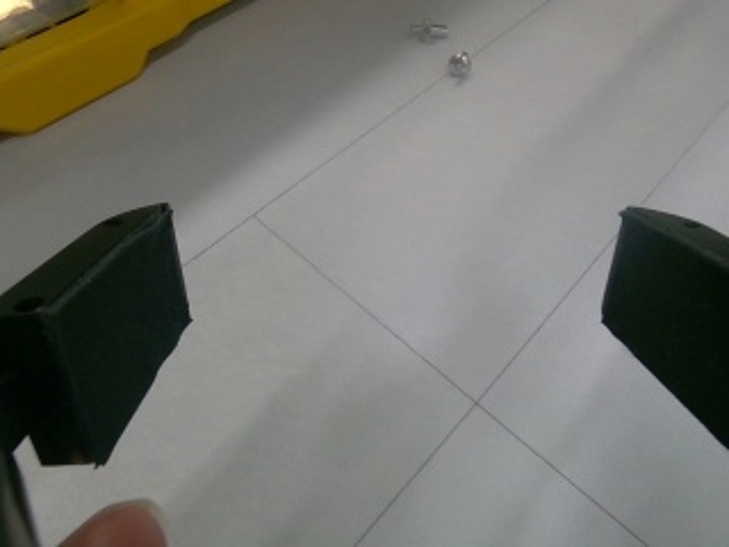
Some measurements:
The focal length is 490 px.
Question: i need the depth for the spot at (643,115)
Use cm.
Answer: About 19.4 centimeters

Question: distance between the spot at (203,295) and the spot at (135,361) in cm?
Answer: About 7.1 centimeters

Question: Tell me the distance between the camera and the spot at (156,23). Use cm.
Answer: About 19.6 centimeters

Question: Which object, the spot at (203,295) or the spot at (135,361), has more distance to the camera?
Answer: The spot at (203,295)

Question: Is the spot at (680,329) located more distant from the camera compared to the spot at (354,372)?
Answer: No

